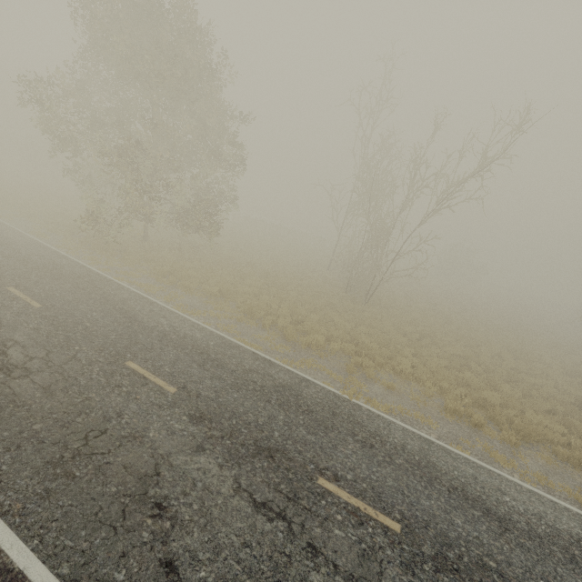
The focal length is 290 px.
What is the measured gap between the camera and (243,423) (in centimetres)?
717

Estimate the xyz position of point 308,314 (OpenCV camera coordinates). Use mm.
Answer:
(974, 1274, 15984)

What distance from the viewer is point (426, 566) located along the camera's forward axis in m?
5.21

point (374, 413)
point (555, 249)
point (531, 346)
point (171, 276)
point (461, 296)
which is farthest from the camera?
point (555, 249)

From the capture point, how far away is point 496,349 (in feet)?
61.8

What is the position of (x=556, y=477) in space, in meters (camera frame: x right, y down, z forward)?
(8.12, 5.72, 8.91)

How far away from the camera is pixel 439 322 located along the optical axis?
21984mm

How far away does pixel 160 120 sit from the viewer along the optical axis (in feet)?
54.7

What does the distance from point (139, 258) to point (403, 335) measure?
645 inches

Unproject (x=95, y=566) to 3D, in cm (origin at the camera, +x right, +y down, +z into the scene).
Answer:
(-275, 390, 411)

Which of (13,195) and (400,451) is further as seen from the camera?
(13,195)

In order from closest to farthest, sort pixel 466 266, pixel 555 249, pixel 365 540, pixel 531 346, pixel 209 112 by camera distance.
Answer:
pixel 365 540
pixel 209 112
pixel 531 346
pixel 466 266
pixel 555 249

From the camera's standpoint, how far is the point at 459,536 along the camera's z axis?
5941 millimetres

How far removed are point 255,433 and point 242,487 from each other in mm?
1397

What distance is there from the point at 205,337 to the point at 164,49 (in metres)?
14.9

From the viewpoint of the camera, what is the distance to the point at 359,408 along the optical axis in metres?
9.17

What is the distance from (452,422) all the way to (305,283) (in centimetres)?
1284

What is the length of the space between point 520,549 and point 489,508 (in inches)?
33.0

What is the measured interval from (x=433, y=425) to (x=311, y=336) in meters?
5.35

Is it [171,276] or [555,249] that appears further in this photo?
[555,249]

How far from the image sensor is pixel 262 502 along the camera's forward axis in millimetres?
5500

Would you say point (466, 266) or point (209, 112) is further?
point (466, 266)
